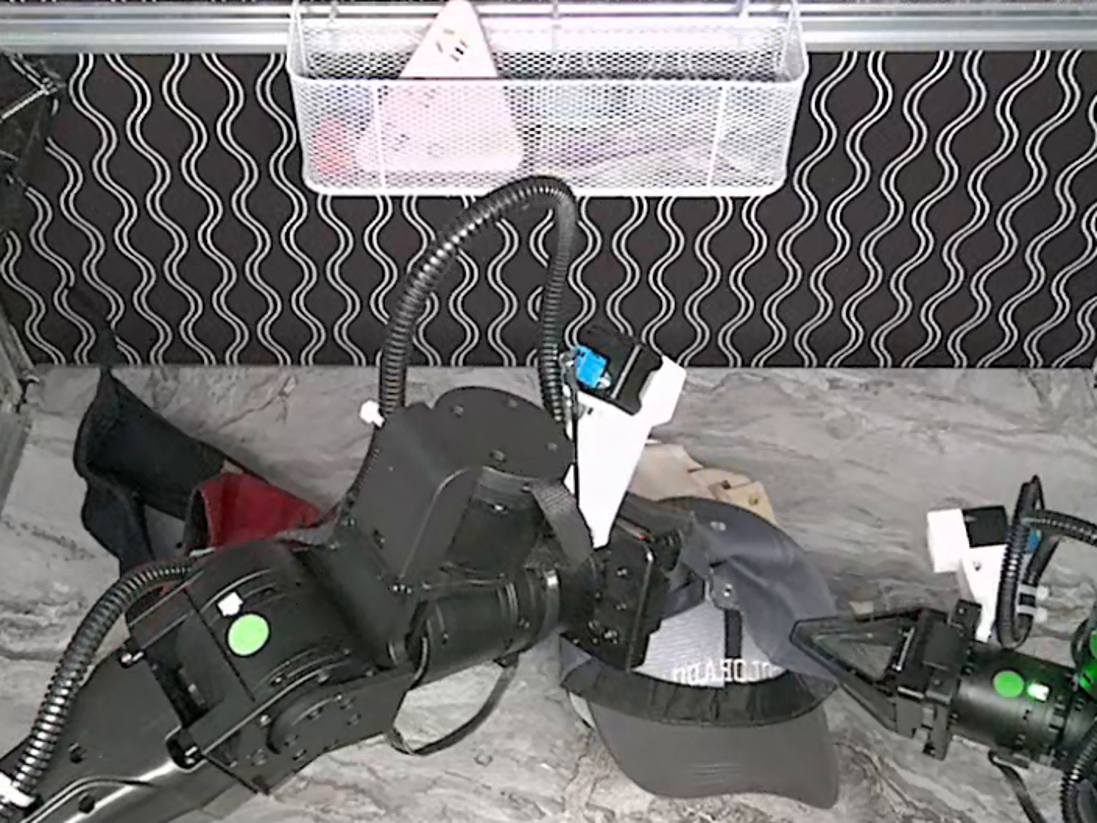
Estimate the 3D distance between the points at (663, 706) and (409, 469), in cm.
44.4
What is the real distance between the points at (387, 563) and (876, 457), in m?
0.847
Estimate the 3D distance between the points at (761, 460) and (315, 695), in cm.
83.2
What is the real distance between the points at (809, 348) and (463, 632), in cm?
88.9
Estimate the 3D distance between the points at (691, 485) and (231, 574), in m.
0.634
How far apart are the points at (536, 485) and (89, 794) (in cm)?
19.0
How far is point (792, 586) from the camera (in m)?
0.714
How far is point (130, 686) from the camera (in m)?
0.424
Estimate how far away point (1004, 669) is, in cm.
64.4
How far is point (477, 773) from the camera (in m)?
0.951
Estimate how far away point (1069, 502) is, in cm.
113.3
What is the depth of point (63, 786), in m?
0.405
